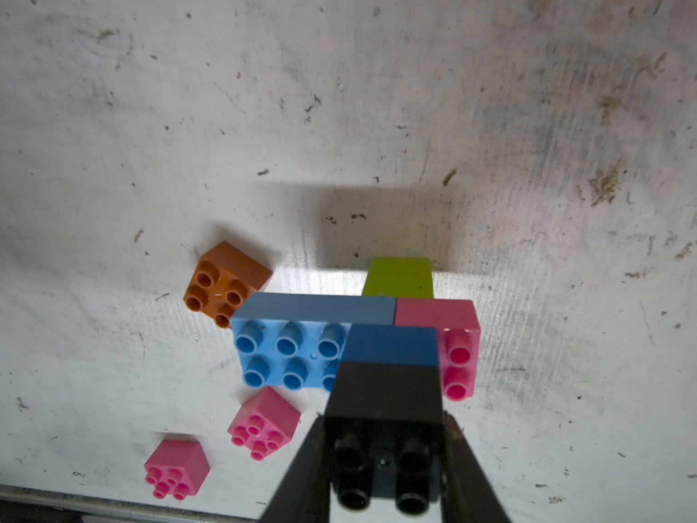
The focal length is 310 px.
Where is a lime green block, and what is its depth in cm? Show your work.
Pixel: (398, 277)
Endpoints: (366, 277), (431, 278)
Size in the image = √((431 − 366)² + (278 − 277)²) = 65 px
True size ≈ 3.2 cm
Distance from the camera = focal length × true size ÷ size in the image = 310 × 3.2 ÷ 65 = 15.3 cm
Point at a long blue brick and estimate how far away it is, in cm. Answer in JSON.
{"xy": [288, 328], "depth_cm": 11.7}
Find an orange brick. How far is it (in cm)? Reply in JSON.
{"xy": [227, 277], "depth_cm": 15.8}
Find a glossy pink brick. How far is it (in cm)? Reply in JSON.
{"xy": [175, 467], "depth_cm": 21.9}
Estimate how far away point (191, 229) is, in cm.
16.7
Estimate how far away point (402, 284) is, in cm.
14.6
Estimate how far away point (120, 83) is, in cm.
14.3
